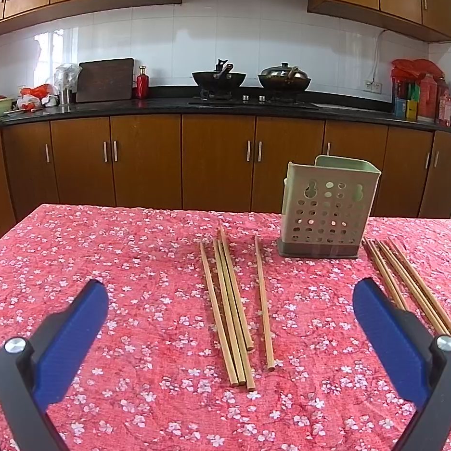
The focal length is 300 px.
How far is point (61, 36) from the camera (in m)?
1.72
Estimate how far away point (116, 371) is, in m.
0.23
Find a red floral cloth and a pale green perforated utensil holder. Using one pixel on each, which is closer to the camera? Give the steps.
Red floral cloth: pixel (146, 416), depth ≈ 19.1 cm
Pale green perforated utensil holder: pixel (328, 210), depth ≈ 41.1 cm
Depths: 19.1 < 41.1
Closer: red floral cloth
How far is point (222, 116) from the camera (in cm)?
148.4
